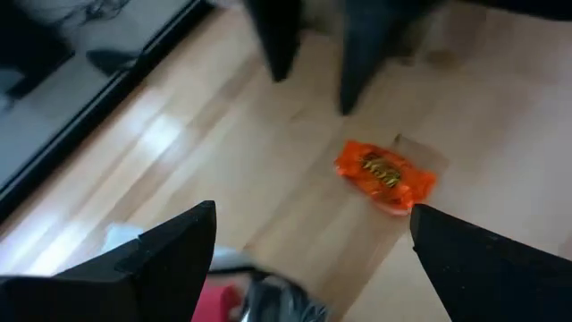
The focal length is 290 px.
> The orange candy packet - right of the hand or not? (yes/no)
yes
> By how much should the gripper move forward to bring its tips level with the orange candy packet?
10.0 cm
